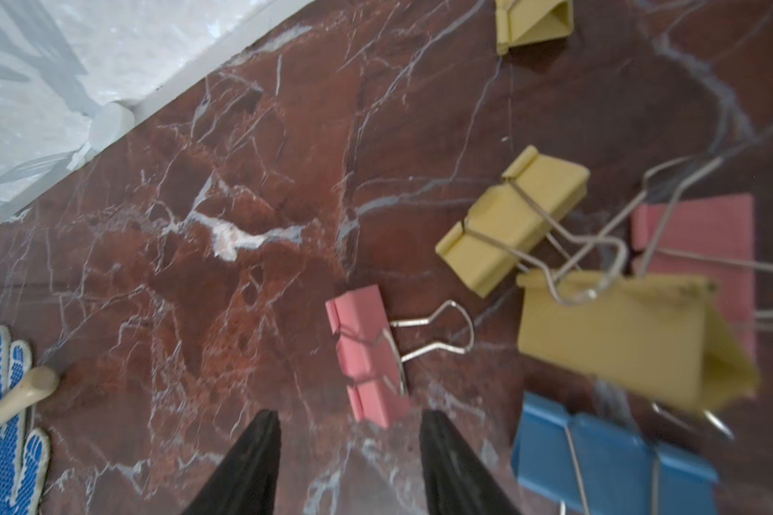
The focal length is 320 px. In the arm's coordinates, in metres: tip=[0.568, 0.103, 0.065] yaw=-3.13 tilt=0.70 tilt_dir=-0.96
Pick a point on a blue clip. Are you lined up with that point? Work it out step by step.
Blue clip: at (591, 450)
Where the gripper would land, going straight down: (388, 385)
Offset right in the image ≈ 0.068 m
Offset up in the image ≈ -0.013 m
Image right, in the arm's axes = (cos(yaw), sin(yaw)) = (cos(-3.13), sin(-3.13)) = (-1.000, -0.012)
Image up, in the arm's axes = (-sin(yaw), cos(yaw)) = (0.012, -1.000)
Move = offset right × image right + offset up × image up = 0.068 × (-1.000, -0.012) + (-0.013) × (0.012, -1.000) = (-0.068, 0.012) m
Target = tip + move = (0.568, 0.103) + (-0.068, 0.012) = (0.500, 0.115) m
Distance to move = √((-0.068)² + 0.012²) = 0.069 m
Lined up (within 0.02 m)? 0.069 ≥ 0.02, so no
